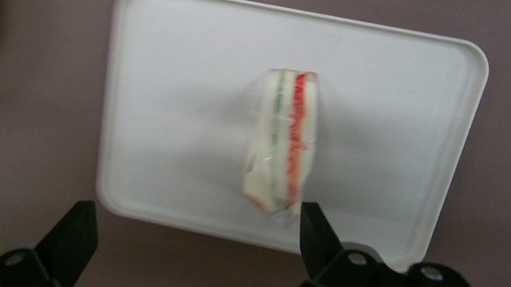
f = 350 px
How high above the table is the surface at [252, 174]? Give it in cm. 4.3
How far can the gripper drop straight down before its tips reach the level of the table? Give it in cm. 22.0
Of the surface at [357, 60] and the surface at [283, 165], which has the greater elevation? surface at [283, 165]
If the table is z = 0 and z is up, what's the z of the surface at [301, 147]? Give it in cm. 4.4
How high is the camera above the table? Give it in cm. 36.7
